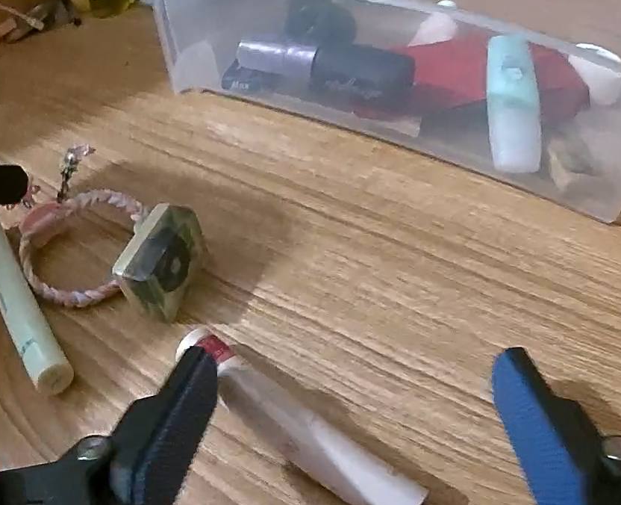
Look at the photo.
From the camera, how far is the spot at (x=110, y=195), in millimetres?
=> Along the camera's viewing axis, the spot at (x=110, y=195) is 179 millimetres out.
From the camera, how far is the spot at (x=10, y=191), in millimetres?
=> Along the camera's viewing axis, the spot at (x=10, y=191) is 185 millimetres out.
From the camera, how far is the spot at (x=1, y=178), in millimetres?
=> Along the camera's viewing axis, the spot at (x=1, y=178) is 179 millimetres out.
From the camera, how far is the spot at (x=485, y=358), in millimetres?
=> Along the camera's viewing axis, the spot at (x=485, y=358) is 140 millimetres out.
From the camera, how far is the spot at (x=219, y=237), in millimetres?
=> Along the camera's viewing axis, the spot at (x=219, y=237) is 183 millimetres out.
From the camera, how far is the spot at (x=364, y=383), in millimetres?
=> Along the camera's viewing axis, the spot at (x=364, y=383) is 139 millimetres out.
